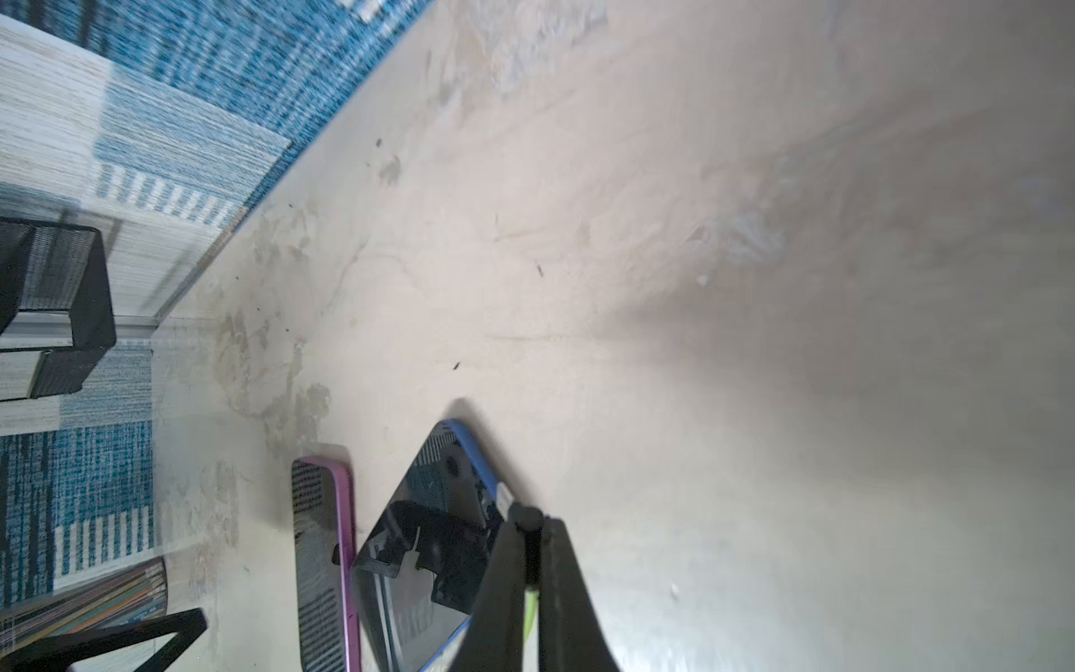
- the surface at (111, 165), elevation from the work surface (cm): 9
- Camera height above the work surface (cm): 14
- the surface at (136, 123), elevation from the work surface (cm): 8
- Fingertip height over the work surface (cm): 6
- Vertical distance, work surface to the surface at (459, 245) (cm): 0
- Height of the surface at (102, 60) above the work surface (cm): 11
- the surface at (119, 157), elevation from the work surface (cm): 9
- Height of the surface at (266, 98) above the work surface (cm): 2
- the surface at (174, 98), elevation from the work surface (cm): 7
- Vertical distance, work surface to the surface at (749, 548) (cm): 0
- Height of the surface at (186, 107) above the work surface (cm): 6
